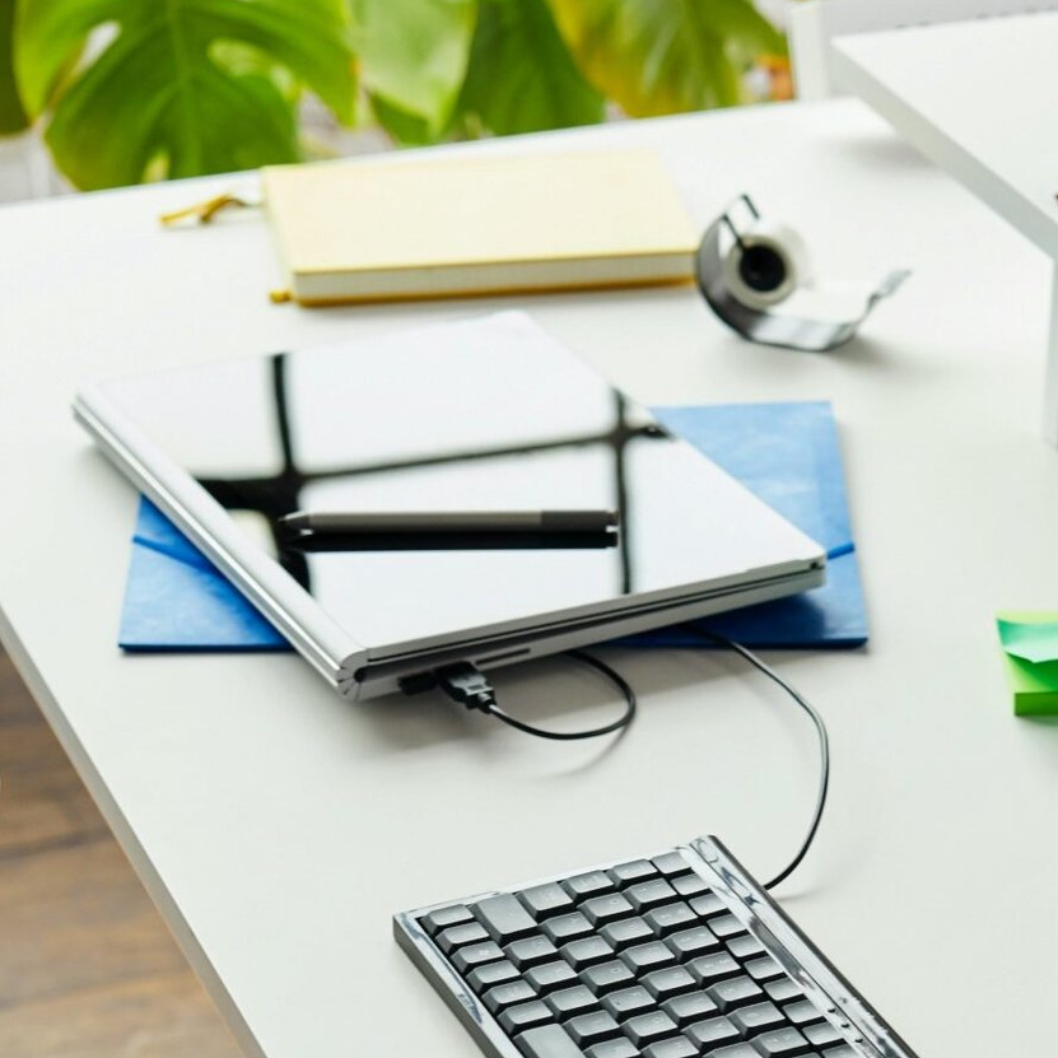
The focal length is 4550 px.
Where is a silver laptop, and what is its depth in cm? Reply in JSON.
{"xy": [441, 500], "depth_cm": 205.9}
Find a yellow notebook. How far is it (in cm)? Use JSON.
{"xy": [481, 223], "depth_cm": 234.4}
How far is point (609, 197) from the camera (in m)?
2.370
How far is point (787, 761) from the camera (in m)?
1.929
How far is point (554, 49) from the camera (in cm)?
310.8
